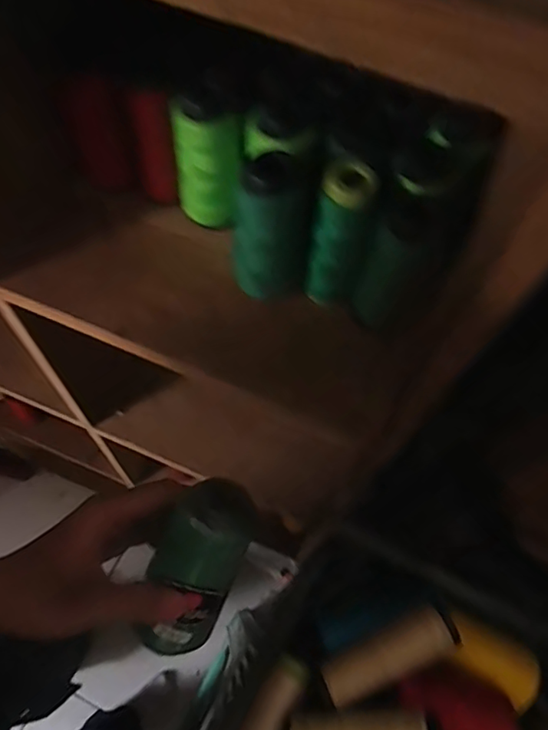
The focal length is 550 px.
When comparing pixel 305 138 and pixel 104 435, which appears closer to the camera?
pixel 305 138

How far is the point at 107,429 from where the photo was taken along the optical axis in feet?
2.344

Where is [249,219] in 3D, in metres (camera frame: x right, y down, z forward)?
(-0.017, -0.097, 0.363)

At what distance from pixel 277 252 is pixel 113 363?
53.8 centimetres

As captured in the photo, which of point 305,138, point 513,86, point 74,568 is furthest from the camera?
point 305,138

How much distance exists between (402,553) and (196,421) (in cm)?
30.7

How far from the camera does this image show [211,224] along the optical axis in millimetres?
441

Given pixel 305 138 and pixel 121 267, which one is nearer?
pixel 305 138

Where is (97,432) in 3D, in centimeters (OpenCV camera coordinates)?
(-23.3, 9.0, 72.2)

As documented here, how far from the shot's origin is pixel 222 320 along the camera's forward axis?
456 mm

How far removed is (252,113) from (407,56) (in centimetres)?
24.0

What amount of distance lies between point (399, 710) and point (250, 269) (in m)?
0.342

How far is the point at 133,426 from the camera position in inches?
28.02

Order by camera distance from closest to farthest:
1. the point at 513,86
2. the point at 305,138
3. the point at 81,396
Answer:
the point at 513,86 < the point at 305,138 < the point at 81,396

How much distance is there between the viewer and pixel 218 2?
0.160 m

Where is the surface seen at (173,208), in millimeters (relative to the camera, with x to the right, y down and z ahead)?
(-85, -133, 463)

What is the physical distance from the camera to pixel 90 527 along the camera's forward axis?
0.321 metres

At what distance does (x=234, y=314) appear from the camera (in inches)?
18.00

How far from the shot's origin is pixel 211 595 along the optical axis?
31.6 cm

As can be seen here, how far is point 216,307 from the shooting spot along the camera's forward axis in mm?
450

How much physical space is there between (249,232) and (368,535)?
31.7cm

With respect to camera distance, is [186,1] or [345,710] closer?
[186,1]

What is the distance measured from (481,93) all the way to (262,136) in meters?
0.224
